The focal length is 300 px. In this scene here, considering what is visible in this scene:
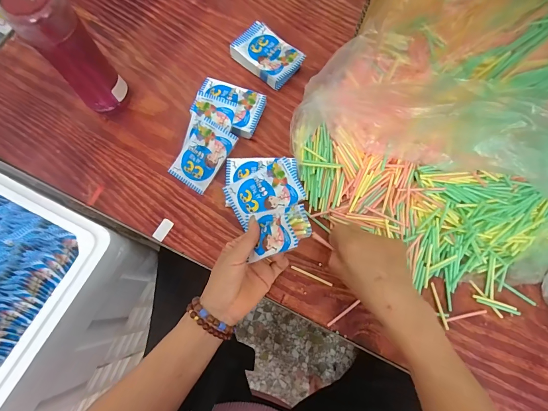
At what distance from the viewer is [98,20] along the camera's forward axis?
546 millimetres

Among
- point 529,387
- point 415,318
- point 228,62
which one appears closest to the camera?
point 415,318

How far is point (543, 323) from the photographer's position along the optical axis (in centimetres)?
40.7

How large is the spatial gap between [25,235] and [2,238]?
0.050 m

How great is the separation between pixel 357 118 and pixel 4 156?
0.554 metres

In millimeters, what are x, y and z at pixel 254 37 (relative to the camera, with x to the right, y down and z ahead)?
(-34, -286, 514)

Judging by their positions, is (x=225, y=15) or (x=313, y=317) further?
(x=225, y=15)

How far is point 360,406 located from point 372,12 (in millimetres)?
596

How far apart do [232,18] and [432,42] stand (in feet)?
1.142

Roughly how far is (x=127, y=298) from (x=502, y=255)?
0.608 metres

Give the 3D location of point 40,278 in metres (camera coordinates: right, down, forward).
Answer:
(-0.421, 0.131, 0.544)

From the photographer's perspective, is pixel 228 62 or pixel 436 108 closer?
pixel 436 108

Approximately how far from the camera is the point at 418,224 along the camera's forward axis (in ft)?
1.423

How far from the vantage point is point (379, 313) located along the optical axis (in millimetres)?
317

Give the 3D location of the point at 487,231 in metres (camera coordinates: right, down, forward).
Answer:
(0.289, 0.036, 0.408)

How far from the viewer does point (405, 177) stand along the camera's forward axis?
43.7 cm

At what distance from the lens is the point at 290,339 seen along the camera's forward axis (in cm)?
97.2

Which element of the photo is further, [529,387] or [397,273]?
[529,387]

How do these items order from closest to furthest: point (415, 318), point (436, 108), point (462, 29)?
point (415, 318) < point (436, 108) < point (462, 29)

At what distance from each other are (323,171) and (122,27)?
450 millimetres

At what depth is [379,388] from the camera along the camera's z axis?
503 mm

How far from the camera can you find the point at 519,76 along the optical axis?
1.362ft

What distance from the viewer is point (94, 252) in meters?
0.418
